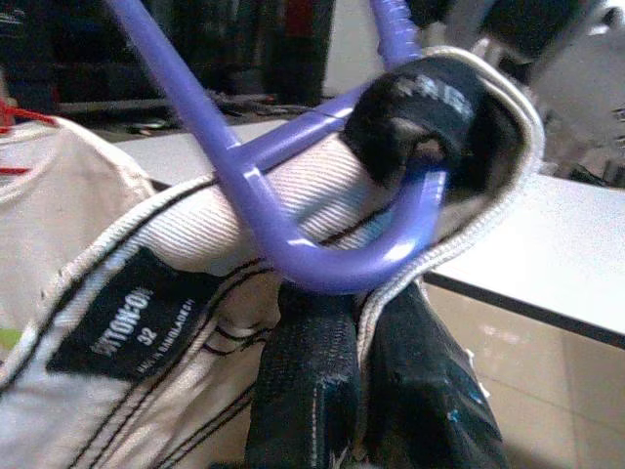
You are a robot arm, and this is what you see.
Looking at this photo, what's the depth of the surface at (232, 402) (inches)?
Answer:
Maybe 4.3 inches.
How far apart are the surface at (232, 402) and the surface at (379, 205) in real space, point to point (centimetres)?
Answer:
Around 7.4 centimetres.
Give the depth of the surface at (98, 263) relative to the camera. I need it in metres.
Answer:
Roughly 0.075 metres.
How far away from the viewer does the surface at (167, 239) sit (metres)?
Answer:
Approximately 0.072 metres.
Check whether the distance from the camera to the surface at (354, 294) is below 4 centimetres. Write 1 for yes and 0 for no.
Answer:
0
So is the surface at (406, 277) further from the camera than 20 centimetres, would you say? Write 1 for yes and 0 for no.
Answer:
0
